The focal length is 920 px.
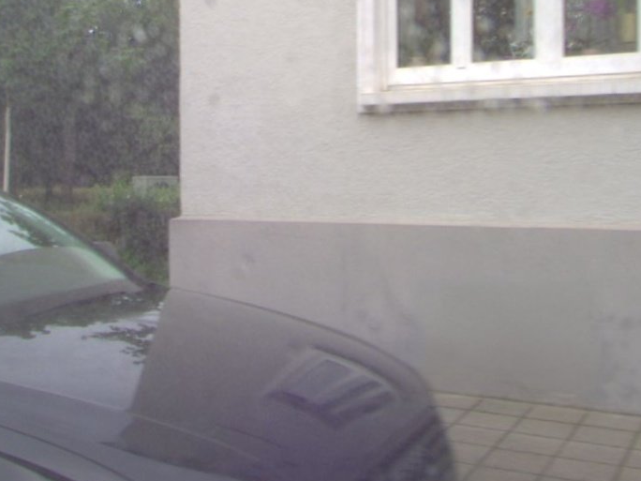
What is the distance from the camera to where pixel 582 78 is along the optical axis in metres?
5.73

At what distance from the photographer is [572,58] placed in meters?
5.99

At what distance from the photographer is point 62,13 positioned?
44.3ft

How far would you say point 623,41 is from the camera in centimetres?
573

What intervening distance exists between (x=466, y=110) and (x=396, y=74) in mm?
634

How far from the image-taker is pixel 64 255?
3.73 meters

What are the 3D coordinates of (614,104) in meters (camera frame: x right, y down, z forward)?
(1.66, -0.76, 5.45)

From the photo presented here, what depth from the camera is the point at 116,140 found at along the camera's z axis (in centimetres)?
4282

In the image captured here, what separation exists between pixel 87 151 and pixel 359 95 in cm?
3759

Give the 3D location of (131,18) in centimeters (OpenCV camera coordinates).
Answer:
(-672, -759, 3178)

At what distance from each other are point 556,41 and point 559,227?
1105 millimetres

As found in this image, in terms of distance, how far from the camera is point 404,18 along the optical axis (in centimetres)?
642

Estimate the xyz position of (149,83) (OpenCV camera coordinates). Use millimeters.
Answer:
(-7130, -6268, 37459)

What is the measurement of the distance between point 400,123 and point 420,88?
0.34m

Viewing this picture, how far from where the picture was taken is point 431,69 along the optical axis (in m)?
6.12

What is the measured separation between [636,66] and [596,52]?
303mm

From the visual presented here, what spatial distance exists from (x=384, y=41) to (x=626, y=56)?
59.0 inches

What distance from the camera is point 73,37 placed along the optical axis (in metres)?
13.4
